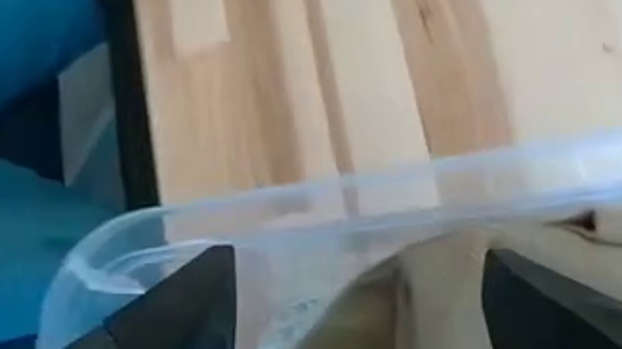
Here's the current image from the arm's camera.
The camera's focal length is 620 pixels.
Prompt: How much more depth does the surface at [81, 229] have than the surface at [611, 132]? Roughly is fine.
Response: 44 cm

Prompt: What's the distance to the surface at [308, 27] from the camera position? Roughly is fine.
Response: 31 cm

Prompt: Let me know the depth of the surface at [445, 193]. Roughly is fine.
Response: 28 cm

Prompt: In this picture, how far from the camera is the surface at [594, 340]? Roughly is fine.
Response: 7 cm

Prompt: In terms of distance from the camera, does the surface at [569, 115] exceed the surface at [199, 164]?
Response: no

